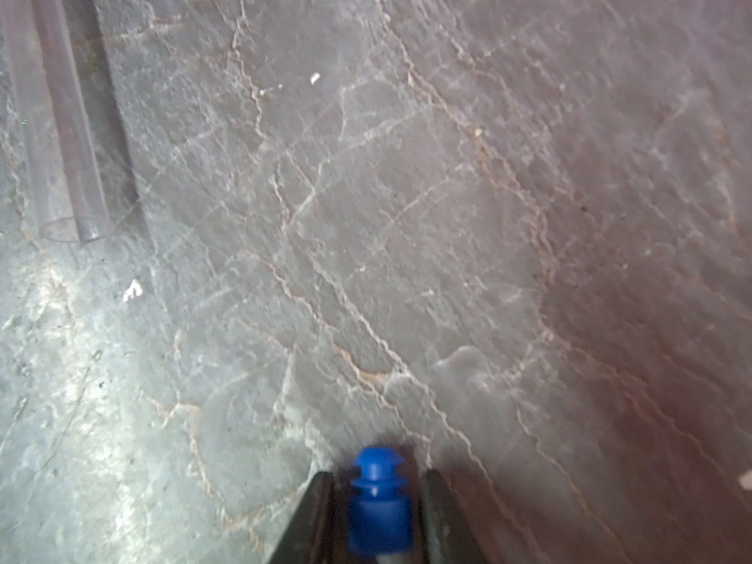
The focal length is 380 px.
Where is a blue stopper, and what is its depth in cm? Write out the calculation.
Pixel: (380, 505)
Endpoints: (350, 502), (410, 502)
Apparent size = 410 - 350 = 60 px
Actual size ~ 1.4 cm
Distance = focal length * actual size / apparent size = 380 * 1.4 / 60 = 8.9 cm
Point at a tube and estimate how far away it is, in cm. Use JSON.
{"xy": [56, 133], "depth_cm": 10.8}
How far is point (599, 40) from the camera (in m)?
0.13
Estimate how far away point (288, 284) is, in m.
0.11
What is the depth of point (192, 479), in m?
0.10
